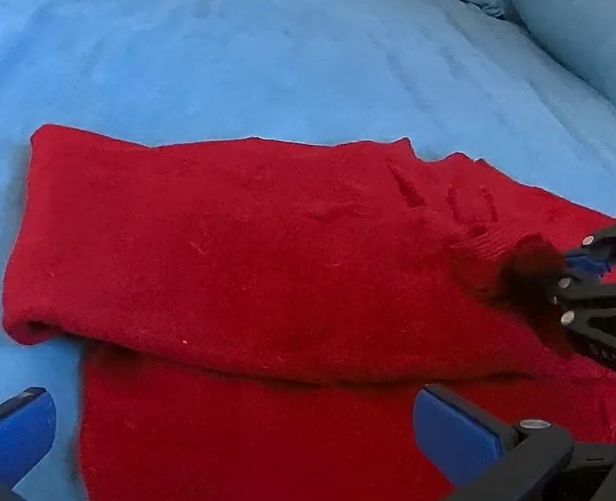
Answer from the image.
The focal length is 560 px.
(1) Work out whether the spot at <378, 267> or the spot at <442, 212> is the more distant one.
Solution: The spot at <442, 212>.
(2) Answer this for the image: the spot at <585, 198> closer to the camera than the spot at <225, 95>? (Y/N)
Solution: N.
(3) Which lies at a shorter distance from the camera: the spot at <38, 447> or the spot at <572, 409>?
Solution: The spot at <38, 447>.
(4) The spot at <378, 267> is how far from the spot at <225, 95>? Roughly is fine.
Solution: Approximately 20 centimetres.
